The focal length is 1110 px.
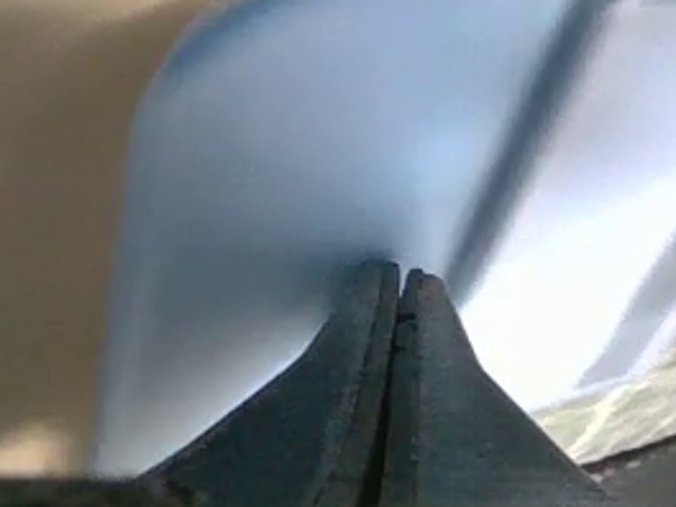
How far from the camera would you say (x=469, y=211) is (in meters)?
0.14

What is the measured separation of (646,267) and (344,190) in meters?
0.06

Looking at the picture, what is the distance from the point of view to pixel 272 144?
0.387 feet

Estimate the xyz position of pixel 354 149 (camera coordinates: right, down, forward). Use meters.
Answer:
(0.002, -0.012, 0.124)

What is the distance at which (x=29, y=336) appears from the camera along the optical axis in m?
0.12

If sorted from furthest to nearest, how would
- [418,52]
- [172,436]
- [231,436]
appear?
[172,436]
[418,52]
[231,436]

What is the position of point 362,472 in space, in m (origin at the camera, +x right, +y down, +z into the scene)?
(0.002, 0.016, 0.084)

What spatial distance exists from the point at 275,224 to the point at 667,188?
61 mm

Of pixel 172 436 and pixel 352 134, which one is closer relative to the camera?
pixel 352 134

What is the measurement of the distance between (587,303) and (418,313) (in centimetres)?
5.6

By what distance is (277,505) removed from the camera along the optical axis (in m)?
0.08

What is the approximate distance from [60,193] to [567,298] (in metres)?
0.09

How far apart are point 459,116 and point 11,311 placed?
0.05 m

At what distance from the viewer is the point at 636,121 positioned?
0.457 feet

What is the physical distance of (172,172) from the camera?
11.4cm

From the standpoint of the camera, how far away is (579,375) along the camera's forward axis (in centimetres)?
18.9

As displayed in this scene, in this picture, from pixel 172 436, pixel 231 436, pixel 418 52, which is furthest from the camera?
pixel 172 436

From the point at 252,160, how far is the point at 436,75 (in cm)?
2.3

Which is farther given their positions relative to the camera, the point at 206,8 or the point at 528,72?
the point at 528,72

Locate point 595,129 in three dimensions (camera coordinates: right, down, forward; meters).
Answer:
(0.033, -0.016, 0.137)

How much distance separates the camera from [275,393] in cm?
10.1

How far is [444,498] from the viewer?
7.6 cm
